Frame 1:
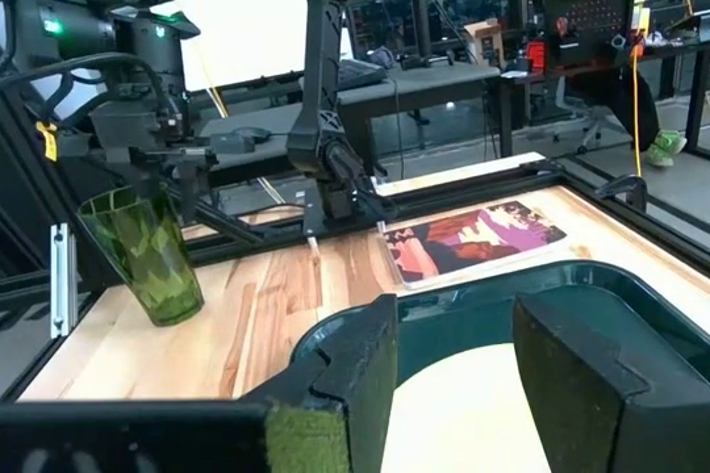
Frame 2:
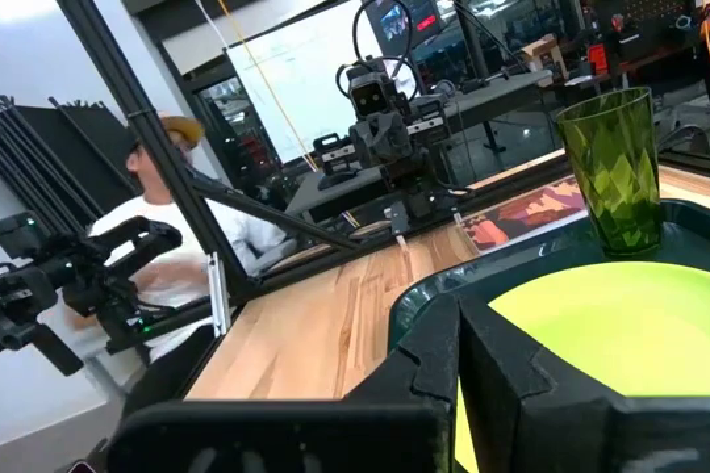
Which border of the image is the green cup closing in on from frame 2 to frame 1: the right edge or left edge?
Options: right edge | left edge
left edge
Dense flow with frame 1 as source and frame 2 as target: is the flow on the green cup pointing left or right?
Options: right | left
right
